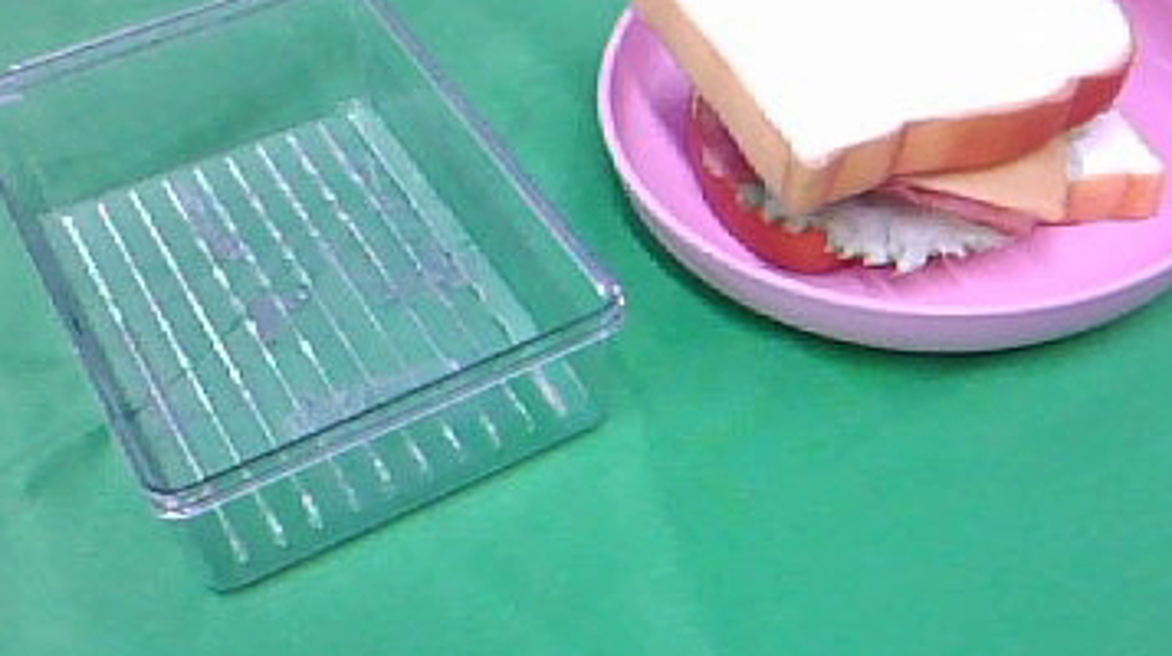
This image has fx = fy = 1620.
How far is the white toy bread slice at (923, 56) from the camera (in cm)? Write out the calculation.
Real span ≈ 13.2 cm
Edge pixels: (695, 85), (1131, 30)
Span in pixels = √((1131 − 695)² + (85 − 30)²) = 439 px
Distance = focal length × real span / span in pixels = 1620 × 13.2 / 439 = 48.7 cm
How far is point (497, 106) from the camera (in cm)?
56.1
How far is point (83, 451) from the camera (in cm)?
46.4
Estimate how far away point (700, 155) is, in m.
0.509
